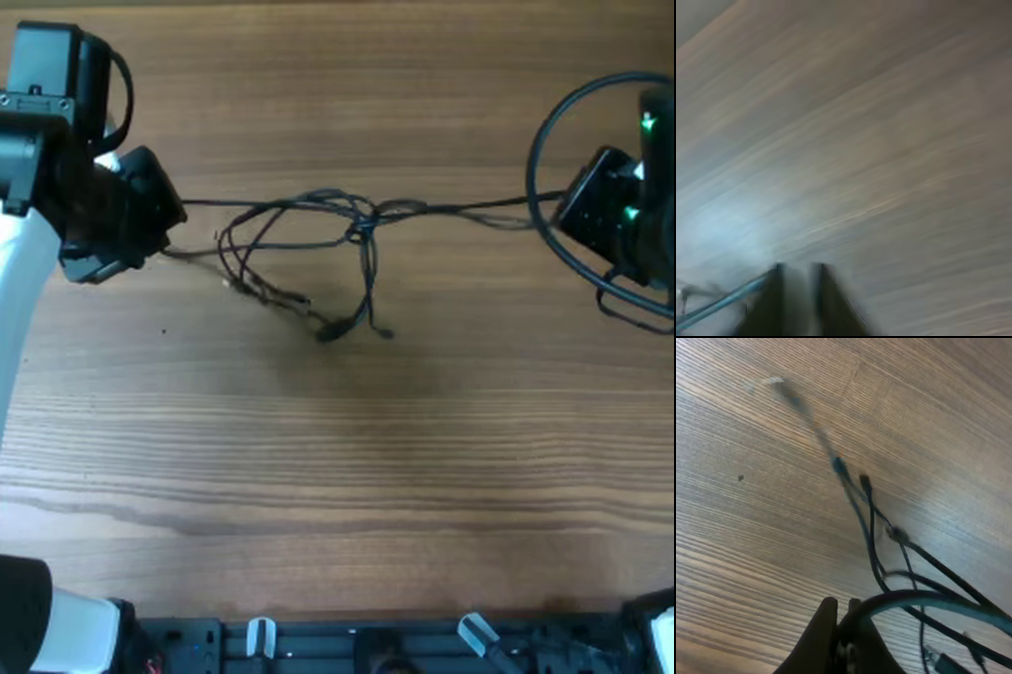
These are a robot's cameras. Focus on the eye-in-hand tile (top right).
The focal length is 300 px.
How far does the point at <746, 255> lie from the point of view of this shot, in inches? 15.5 inches
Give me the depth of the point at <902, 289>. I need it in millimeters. 335 millimeters
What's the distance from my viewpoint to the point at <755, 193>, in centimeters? 40.0 centimeters
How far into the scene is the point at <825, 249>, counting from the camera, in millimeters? 364 millimeters
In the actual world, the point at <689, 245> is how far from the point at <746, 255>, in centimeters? 10.2 centimeters
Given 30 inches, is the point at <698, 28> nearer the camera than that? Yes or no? Yes
